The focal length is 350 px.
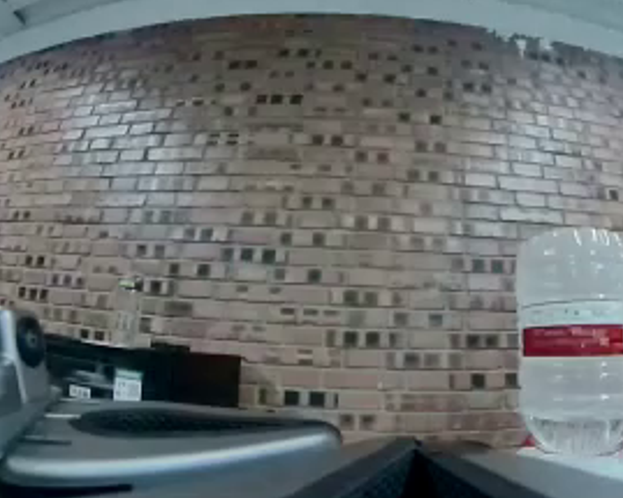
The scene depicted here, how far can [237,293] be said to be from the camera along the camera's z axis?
1.061 metres

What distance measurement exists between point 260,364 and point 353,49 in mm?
1175

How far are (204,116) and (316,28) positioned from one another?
1.885ft

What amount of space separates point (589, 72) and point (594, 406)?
4.704ft

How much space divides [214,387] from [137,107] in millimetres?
1136

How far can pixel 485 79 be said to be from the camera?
3.745ft

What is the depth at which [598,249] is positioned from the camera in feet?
1.514

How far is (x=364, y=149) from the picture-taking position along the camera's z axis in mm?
1127

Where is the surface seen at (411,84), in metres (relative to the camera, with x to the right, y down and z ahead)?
(0.338, -0.611, 1.180)

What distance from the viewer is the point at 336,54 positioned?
127.4 centimetres

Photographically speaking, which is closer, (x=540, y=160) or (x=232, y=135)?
(x=540, y=160)

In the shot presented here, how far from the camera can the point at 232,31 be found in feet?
4.626

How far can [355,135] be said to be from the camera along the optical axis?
1.149m

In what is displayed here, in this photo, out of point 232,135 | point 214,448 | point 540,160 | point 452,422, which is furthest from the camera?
point 232,135

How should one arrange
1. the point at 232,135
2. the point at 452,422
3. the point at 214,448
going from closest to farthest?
the point at 214,448 < the point at 452,422 < the point at 232,135

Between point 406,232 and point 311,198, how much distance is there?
31.7 centimetres

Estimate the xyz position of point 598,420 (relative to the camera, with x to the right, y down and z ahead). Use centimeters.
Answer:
(44.0, 28.1, 39.0)

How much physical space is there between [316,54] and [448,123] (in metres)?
0.589

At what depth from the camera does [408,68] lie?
1204 millimetres

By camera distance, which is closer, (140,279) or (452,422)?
(452,422)

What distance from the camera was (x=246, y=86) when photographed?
129.2 cm

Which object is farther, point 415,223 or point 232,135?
point 232,135

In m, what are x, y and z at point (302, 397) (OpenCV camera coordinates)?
(-0.039, 0.410, 0.942)
